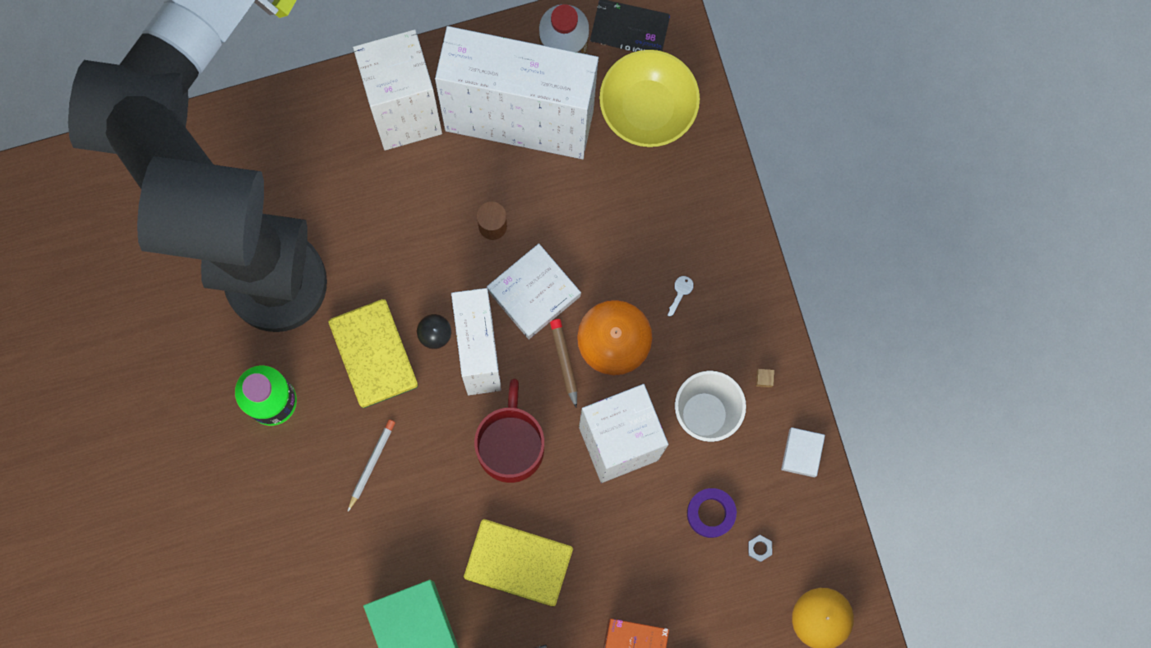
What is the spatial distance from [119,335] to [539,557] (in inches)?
21.45

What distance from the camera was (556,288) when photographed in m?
2.291

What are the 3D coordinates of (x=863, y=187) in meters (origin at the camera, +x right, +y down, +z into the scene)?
(0.429, -0.203, 2.996)

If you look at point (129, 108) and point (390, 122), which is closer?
point (129, 108)

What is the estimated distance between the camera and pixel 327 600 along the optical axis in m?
2.260

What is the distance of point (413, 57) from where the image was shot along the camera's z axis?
2.157 meters

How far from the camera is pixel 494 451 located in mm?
2285

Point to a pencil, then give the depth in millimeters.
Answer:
(372,462), 2277 millimeters

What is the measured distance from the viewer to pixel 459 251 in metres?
2.324

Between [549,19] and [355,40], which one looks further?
[355,40]

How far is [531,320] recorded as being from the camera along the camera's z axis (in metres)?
2.284

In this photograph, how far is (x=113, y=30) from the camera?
9.895ft

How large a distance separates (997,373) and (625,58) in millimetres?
926

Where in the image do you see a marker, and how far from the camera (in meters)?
(564, 360), 2.294 meters

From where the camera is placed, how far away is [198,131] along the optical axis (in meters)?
2.341

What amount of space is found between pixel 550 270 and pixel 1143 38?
1215mm

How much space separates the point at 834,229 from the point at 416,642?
3.604 ft

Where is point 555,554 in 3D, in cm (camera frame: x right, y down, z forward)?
(-2.2, 25.7, 223.9)

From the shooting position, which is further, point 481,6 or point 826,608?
point 481,6
